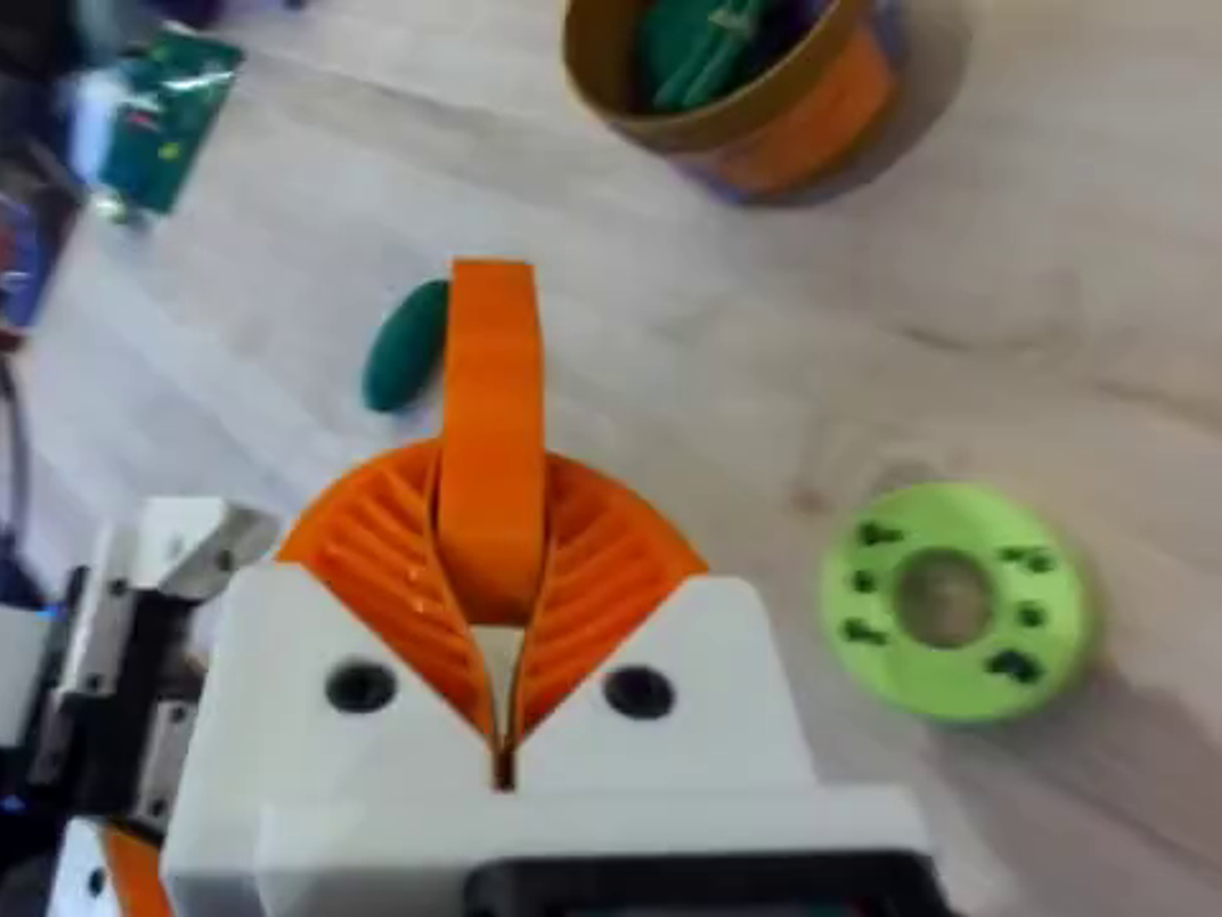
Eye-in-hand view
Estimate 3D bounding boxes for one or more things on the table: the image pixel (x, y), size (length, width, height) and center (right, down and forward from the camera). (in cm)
lime green plastic disc: [950, 602]; [8.7, 8.5, 2.4]; [12.6, 5.5, 37.4] cm

